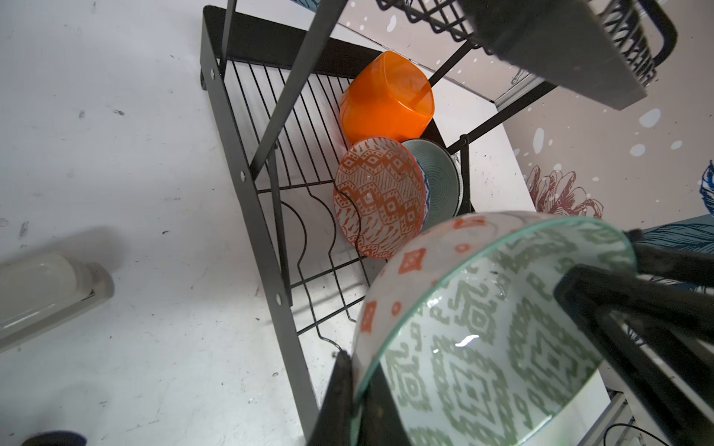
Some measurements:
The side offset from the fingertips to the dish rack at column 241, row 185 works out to 9.5 cm left.
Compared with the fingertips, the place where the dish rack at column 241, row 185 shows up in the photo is higher.
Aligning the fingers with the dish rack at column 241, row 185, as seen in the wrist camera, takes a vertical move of 1.5 cm up.
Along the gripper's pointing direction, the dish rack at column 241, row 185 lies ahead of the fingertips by 14.2 cm.
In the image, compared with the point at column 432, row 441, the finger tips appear higher.
